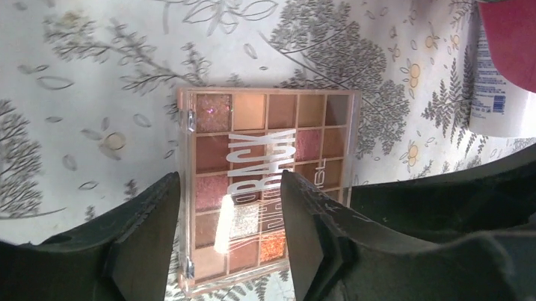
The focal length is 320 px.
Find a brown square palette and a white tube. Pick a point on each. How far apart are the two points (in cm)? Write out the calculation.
Brown square palette: at (259, 131), depth ~ 16.7 cm
White tube: at (506, 112), depth ~ 23.6 cm
Gap in the image plane ~ 18.9 cm
Depth gap = 23.6 - 16.7 = 6.9 cm
Distance = sqrt(gap in the image plane**2 + depth gap**2) = sqrt(18.9**2 + 6.9**2) = 20.1 cm
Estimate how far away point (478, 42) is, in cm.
25.7
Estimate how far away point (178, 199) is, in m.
0.13
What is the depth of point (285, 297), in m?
0.20
